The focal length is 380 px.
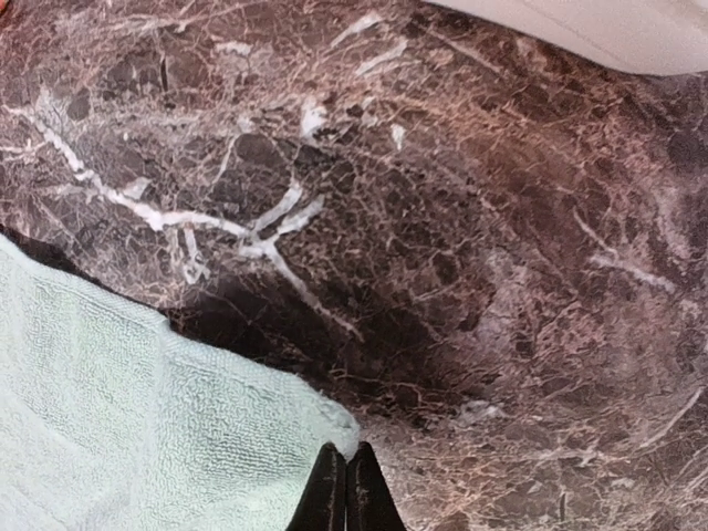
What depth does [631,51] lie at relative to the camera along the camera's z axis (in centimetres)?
8.6

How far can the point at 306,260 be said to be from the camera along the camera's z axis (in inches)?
5.05

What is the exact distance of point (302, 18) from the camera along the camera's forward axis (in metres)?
0.126

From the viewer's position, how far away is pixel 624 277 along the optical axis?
0.117m

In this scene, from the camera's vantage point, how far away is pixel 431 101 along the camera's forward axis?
0.123 meters

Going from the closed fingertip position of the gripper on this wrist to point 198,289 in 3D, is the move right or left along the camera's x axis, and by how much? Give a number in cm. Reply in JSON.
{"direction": "left", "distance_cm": 5.4}

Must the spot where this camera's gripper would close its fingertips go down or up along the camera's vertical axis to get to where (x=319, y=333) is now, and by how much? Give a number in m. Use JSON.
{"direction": "up", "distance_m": 0.029}

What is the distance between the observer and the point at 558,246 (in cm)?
12.0

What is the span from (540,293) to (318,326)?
3.11 inches

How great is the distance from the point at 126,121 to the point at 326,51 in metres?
0.088

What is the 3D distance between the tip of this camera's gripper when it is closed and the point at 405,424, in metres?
0.040

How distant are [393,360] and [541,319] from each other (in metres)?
0.055

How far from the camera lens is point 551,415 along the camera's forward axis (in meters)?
0.121

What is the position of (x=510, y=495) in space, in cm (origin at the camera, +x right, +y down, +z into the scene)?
(6.7, 9.2, 12.3)

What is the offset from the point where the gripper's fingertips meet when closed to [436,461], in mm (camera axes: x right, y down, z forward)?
(34, 21, 32)

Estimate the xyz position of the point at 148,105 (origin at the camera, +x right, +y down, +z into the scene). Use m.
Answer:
(-0.080, -0.066, 0.133)

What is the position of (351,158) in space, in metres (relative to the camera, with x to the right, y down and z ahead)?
(0.003, -0.037, 0.126)

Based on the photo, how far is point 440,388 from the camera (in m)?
0.125

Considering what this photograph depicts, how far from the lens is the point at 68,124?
13.7cm

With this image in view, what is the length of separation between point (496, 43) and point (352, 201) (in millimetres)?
84

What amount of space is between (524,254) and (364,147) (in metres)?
0.067

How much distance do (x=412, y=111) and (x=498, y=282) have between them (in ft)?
0.218
